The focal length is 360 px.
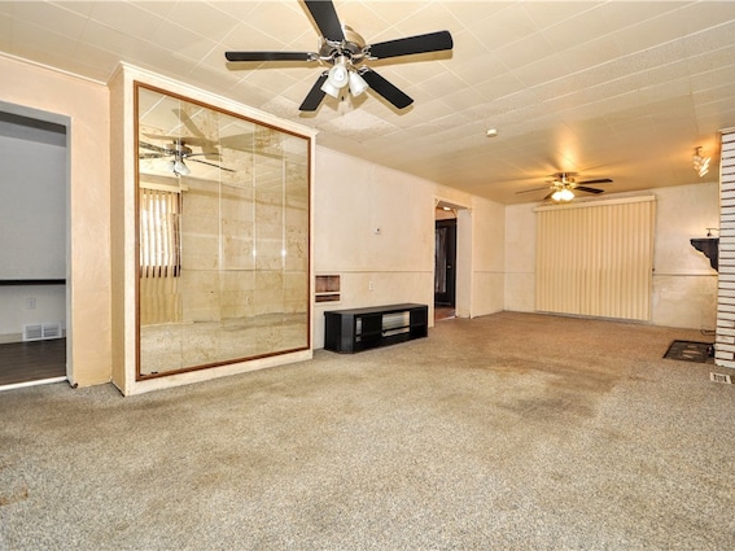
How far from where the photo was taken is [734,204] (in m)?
3.92

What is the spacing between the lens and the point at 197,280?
353 cm

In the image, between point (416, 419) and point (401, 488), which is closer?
point (401, 488)

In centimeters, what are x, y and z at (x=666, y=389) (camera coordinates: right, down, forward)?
(276, 105, 318)

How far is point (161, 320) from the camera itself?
10.8 feet

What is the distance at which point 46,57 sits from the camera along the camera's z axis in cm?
296

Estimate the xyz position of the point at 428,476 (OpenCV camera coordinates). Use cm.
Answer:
(33, 106, 187)

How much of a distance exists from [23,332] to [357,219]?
4.96m

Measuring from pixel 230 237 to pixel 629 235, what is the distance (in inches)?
301

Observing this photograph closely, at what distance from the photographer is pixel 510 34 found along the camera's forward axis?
2.48 m

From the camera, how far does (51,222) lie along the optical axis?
5.37 m

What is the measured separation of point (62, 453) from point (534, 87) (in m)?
4.46

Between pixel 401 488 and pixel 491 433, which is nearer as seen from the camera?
pixel 401 488

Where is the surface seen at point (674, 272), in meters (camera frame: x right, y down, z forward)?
(6.04, -0.05, 6.78)

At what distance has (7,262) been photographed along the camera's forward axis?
16.6 ft

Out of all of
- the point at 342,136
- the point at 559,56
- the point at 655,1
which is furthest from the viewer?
the point at 342,136

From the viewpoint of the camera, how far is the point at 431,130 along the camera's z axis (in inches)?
168

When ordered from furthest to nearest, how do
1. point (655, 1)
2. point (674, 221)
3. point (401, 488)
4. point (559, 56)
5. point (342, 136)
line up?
point (674, 221)
point (342, 136)
point (559, 56)
point (655, 1)
point (401, 488)

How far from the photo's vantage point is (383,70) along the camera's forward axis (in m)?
2.99

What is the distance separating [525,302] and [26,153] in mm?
9841

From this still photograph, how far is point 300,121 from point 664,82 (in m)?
3.55

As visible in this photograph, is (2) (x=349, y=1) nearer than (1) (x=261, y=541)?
No

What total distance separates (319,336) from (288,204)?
1.86 metres
